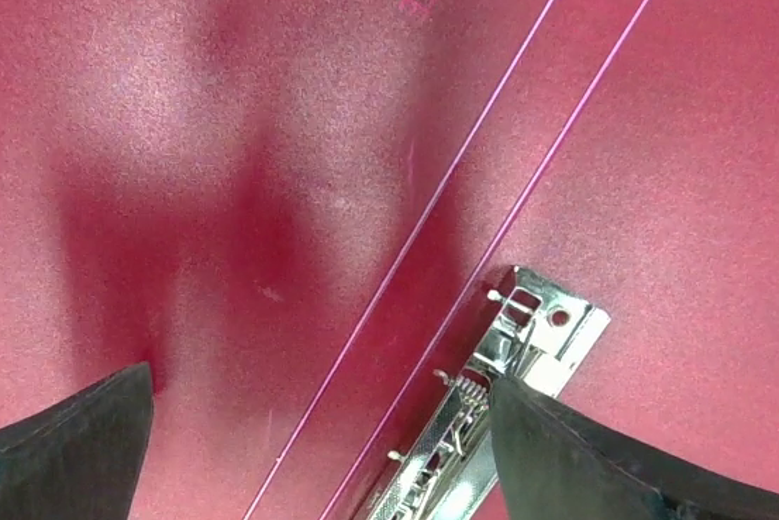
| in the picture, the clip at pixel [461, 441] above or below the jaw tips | below |
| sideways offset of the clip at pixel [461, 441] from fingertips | 38mm to the right |
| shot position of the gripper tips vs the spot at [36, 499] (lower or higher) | higher |
